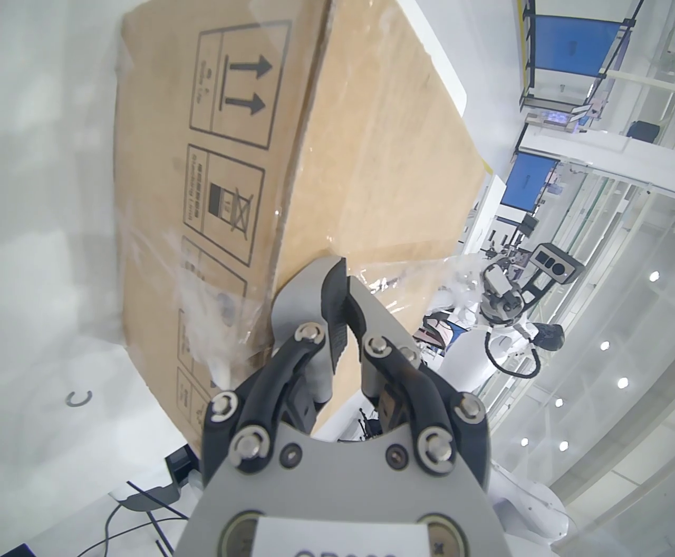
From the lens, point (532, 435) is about 211 in away.
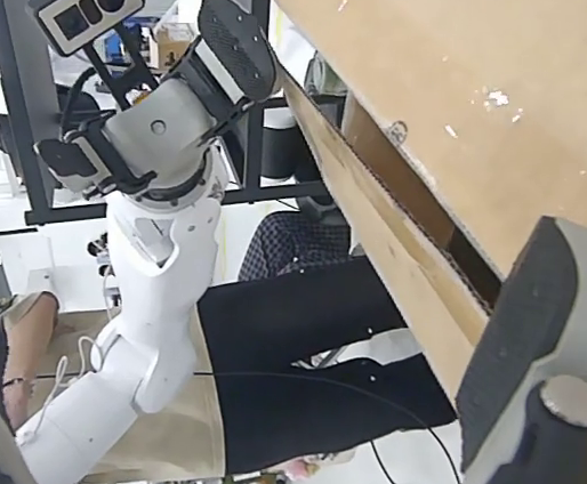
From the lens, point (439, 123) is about 6 in away.
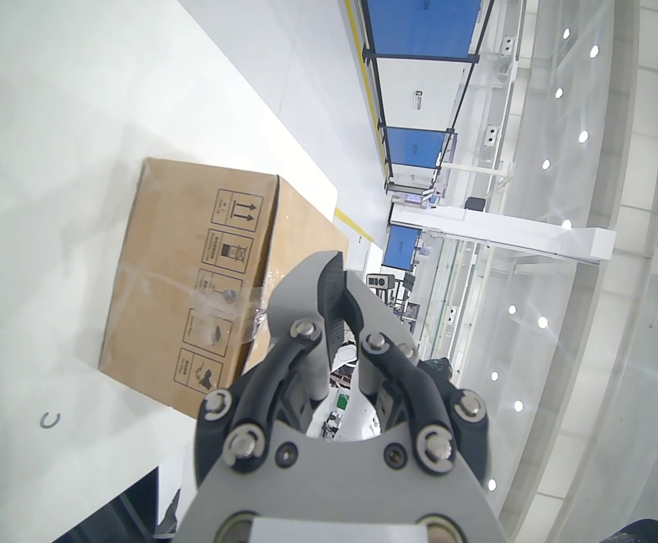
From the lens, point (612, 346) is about 150 in away.
